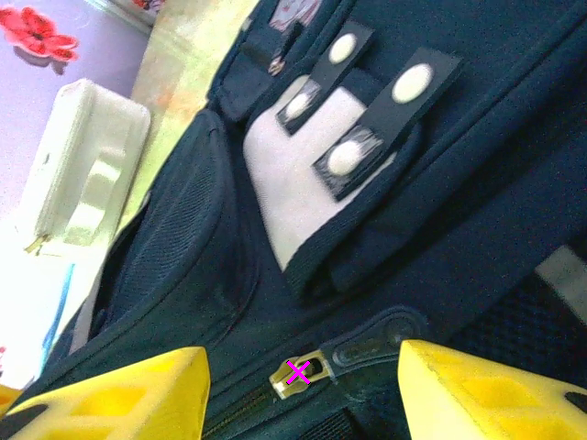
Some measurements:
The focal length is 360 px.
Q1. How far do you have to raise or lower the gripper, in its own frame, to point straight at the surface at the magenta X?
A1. 15 mm down

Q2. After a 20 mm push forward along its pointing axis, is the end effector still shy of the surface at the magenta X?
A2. no

